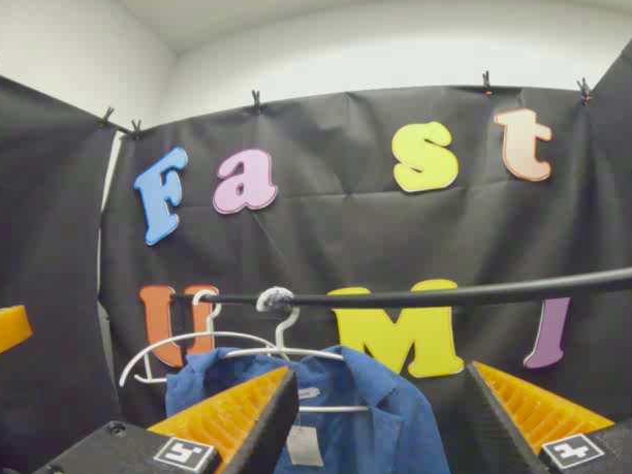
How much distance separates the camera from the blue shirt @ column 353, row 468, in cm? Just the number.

37.7

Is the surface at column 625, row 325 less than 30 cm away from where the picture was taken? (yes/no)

no

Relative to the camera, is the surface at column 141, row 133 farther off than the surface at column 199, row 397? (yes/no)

yes

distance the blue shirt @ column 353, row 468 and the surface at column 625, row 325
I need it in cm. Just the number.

91.7

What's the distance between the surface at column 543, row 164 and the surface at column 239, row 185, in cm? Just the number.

96.5

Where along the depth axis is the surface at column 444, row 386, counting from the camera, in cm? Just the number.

76.7

